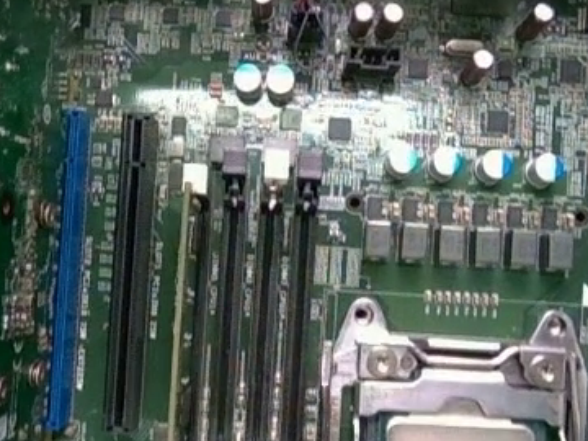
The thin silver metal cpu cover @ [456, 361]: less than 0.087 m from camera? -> no
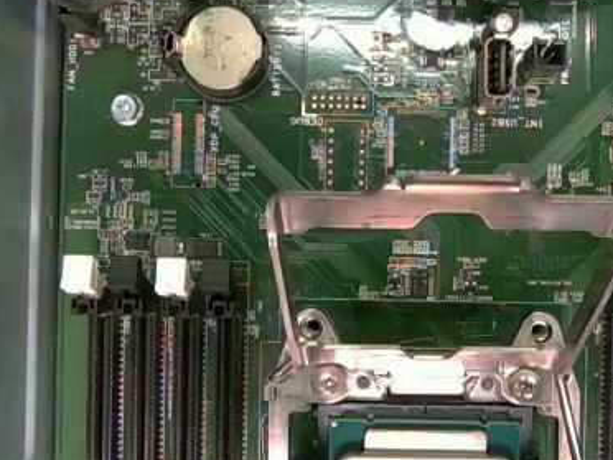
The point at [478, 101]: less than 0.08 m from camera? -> no
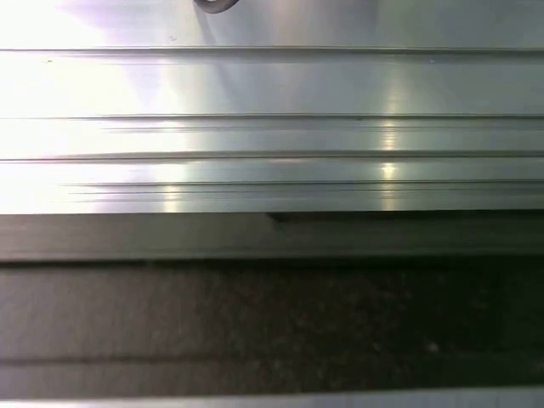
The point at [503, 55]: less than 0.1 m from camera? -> no
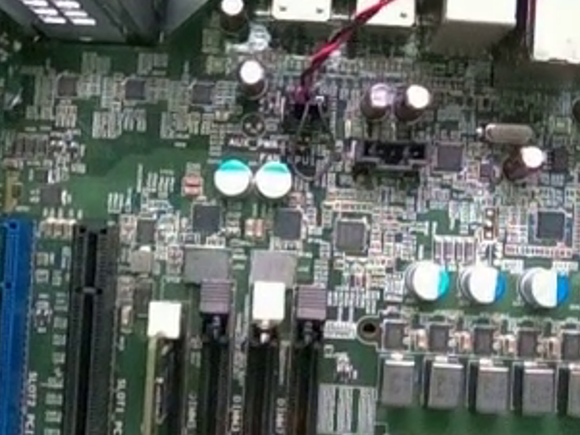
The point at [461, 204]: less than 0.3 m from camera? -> yes
